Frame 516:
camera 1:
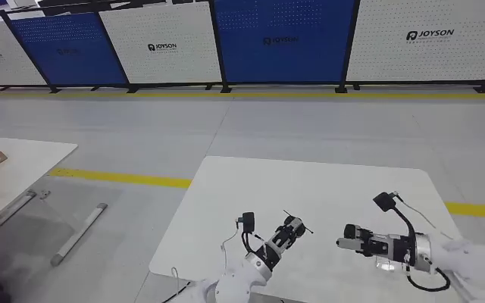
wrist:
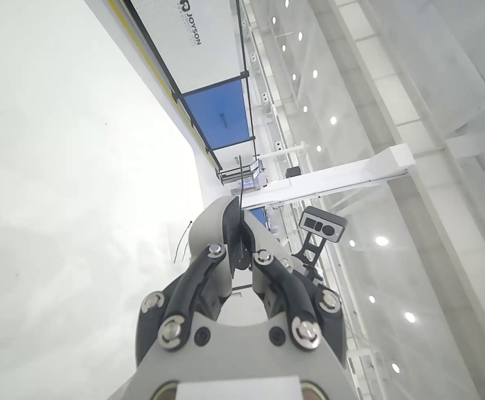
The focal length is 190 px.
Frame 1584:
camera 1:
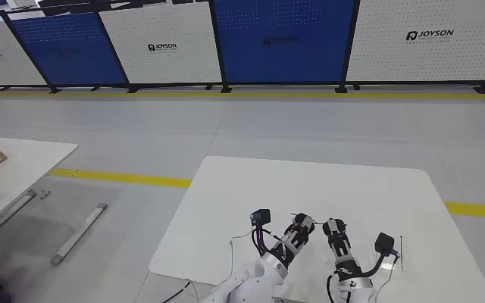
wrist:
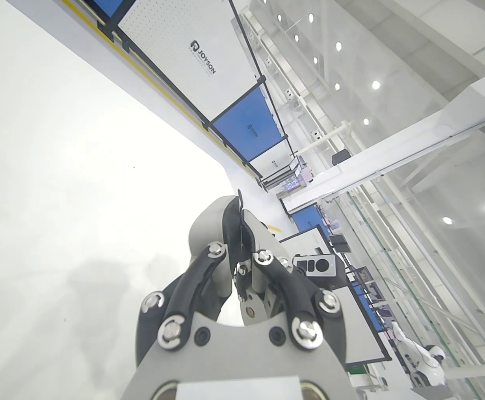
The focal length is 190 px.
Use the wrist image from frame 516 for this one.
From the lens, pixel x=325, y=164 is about 14.8 feet away.
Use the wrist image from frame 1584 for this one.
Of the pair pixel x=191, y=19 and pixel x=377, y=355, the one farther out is pixel x=191, y=19.
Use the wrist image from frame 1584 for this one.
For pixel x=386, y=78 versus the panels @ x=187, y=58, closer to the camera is the panels @ x=187, y=58.
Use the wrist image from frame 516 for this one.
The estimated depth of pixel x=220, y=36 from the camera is 6.5 feet.
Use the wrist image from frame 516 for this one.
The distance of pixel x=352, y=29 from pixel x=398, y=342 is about 18.5 feet.
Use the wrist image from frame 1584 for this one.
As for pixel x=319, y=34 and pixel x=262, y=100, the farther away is pixel x=319, y=34.
